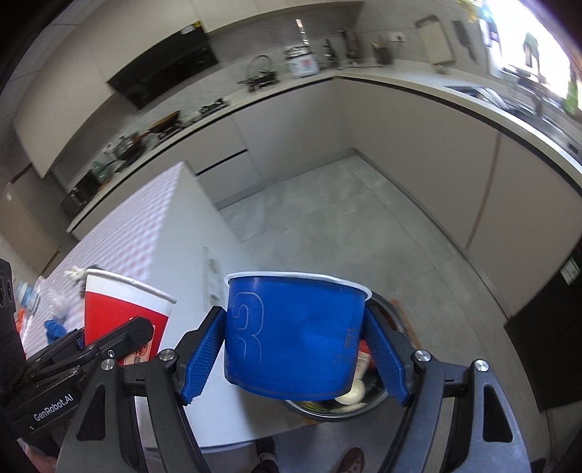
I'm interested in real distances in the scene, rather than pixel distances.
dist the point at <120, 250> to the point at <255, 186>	1.6 m
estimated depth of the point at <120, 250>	0.4 m
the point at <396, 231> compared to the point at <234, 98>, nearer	the point at <396, 231>
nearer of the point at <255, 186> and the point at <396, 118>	the point at <396, 118>
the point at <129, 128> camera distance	1.5 m
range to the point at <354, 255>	1.2 m
